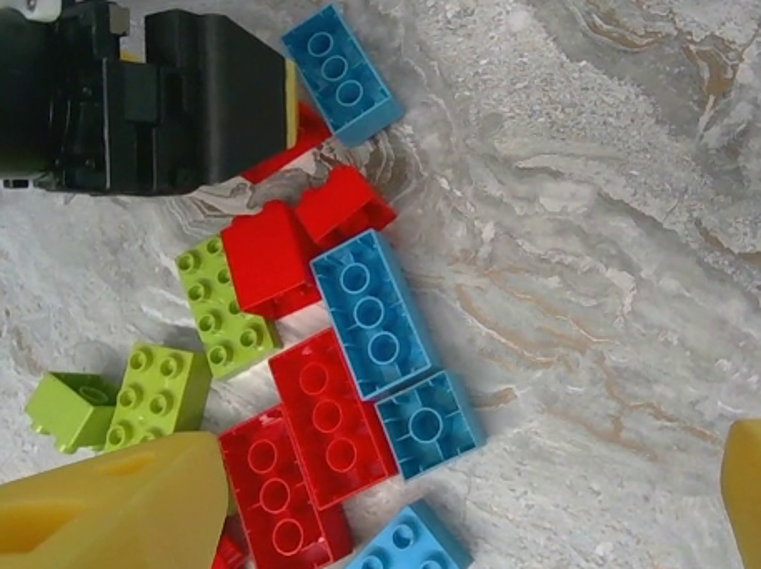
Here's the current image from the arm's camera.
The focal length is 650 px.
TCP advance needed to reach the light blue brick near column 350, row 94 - 231 millimeters
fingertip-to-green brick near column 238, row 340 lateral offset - 100 millimeters left
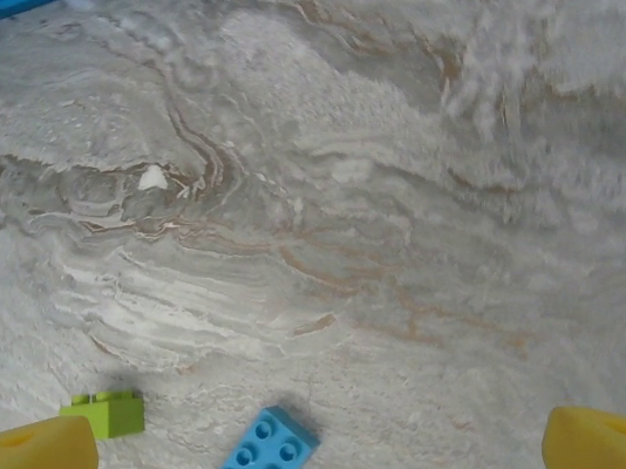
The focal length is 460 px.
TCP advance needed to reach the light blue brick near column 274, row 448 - 95 millimeters
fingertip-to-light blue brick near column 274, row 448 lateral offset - 20 millimeters left
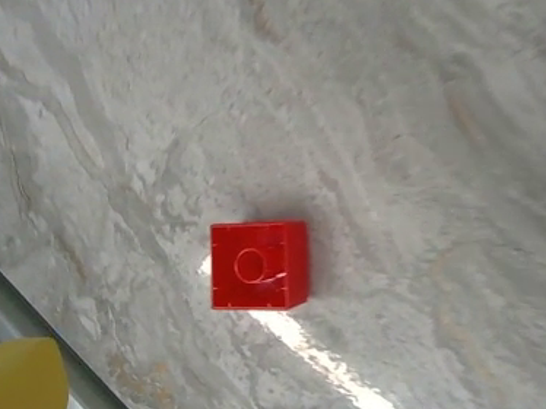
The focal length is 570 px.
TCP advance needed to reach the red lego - 105 millimeters
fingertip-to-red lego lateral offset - 27 millimeters left
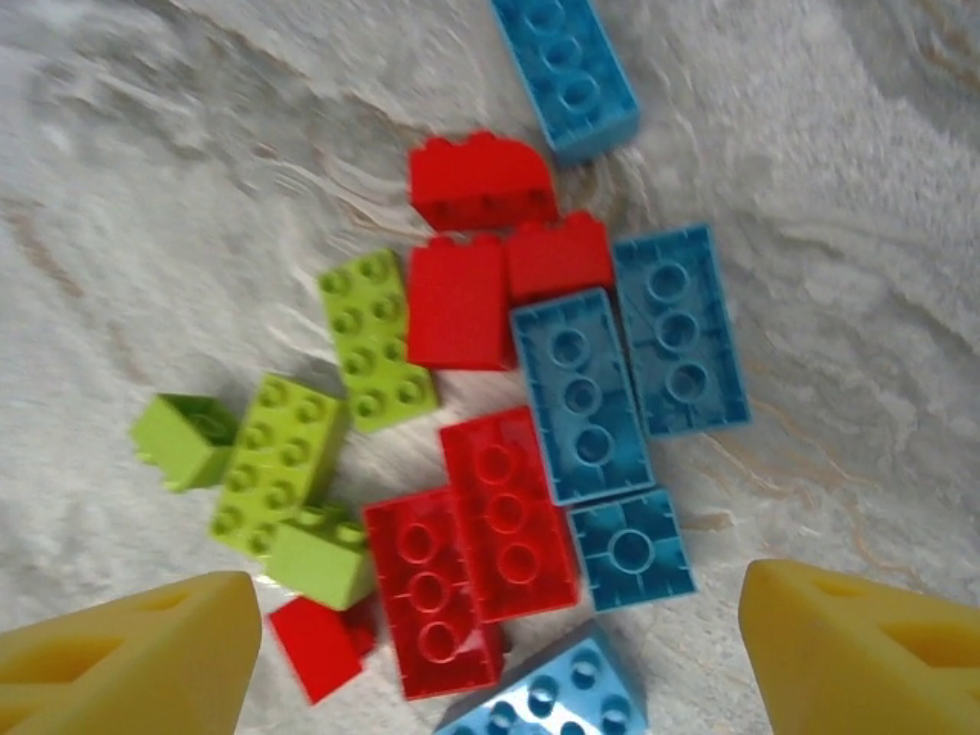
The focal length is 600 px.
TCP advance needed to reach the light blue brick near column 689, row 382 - 97 millimeters
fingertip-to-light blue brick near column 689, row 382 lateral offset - 61 millimeters right
